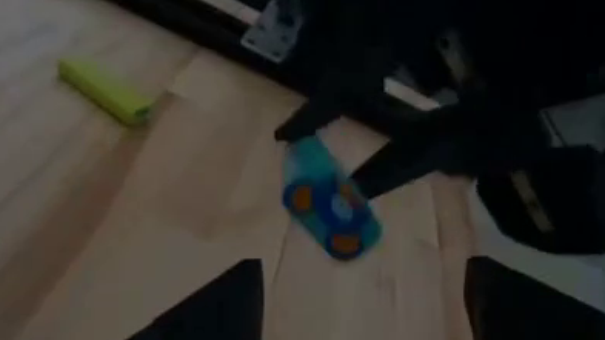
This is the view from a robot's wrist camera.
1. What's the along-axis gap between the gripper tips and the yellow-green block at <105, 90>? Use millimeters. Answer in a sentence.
To be level with the yellow-green block at <105, 90>, the gripper must still advance 289mm.
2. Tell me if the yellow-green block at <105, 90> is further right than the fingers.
No.
